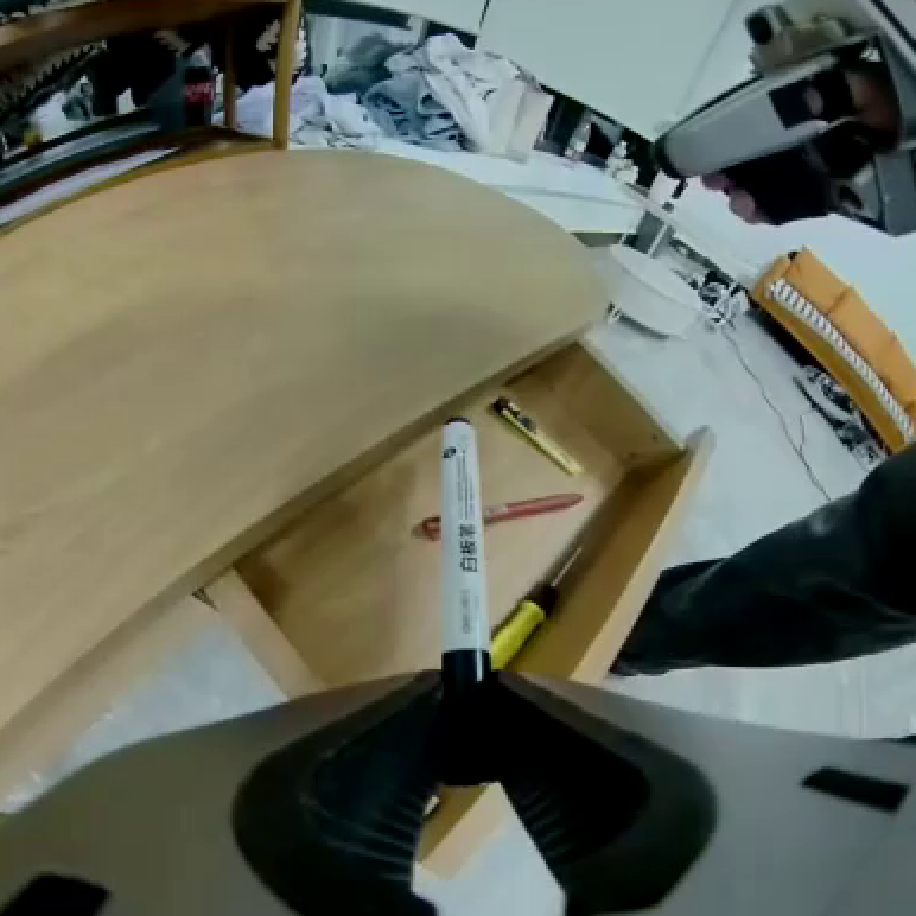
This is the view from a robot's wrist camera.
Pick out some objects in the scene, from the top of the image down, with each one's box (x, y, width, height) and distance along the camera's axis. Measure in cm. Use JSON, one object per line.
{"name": "wooden drawer", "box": [206, 342, 506, 534], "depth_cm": 21.6}
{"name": "red pen", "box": [413, 494, 171, 47], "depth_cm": 25.4}
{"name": "yellow screwdriver", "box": [491, 546, 90, 123], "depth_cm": 23.9}

